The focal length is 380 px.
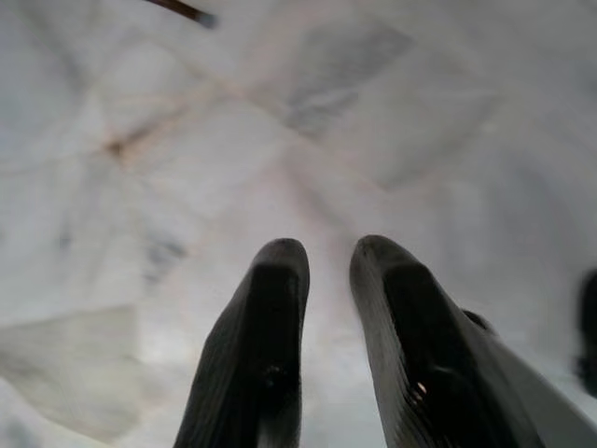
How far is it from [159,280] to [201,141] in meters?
0.301

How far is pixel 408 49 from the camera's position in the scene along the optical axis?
79.7cm

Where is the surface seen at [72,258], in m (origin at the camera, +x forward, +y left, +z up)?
(0.818, 0.496, -0.074)

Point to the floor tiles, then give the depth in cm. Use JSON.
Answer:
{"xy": [392, 120], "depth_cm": 78.0}

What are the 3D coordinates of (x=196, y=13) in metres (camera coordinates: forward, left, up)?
(0.767, 0.212, 0.429)

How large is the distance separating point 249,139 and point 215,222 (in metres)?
0.184

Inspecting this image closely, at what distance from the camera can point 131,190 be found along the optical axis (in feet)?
2.626

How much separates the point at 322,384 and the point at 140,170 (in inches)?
22.28

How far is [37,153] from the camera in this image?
0.842 m

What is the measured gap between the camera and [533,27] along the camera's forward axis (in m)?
0.816

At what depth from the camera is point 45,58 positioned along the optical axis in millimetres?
850

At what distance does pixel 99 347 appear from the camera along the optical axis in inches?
31.63

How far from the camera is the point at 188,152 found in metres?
0.789

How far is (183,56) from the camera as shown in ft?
2.634

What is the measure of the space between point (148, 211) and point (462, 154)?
66.4cm
